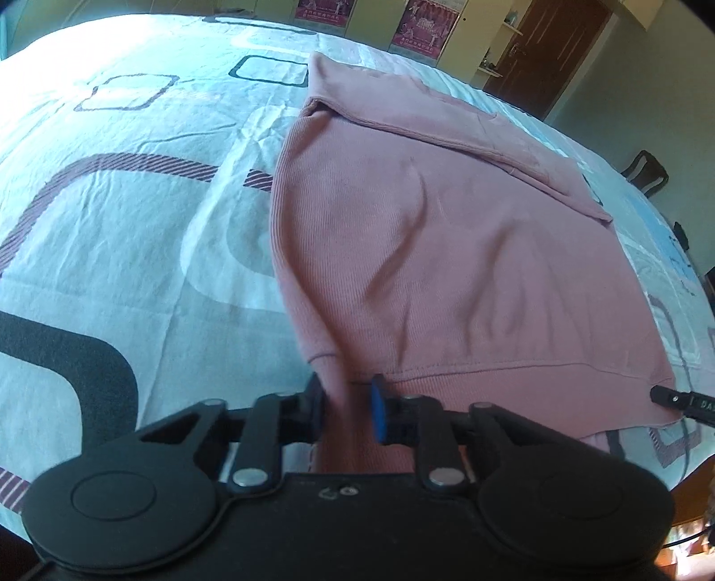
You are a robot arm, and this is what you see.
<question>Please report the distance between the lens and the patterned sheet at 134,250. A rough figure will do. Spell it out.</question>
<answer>Six inches.</answer>
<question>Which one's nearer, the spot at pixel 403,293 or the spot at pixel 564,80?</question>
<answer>The spot at pixel 403,293.</answer>
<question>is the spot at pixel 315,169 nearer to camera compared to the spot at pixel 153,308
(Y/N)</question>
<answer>N.</answer>
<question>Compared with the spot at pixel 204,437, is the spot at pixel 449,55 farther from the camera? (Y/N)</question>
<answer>Y.</answer>
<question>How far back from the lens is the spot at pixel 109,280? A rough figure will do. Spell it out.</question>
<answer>Six inches.</answer>
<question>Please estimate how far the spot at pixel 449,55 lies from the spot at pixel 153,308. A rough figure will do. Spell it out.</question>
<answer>One hundred thirteen inches.</answer>
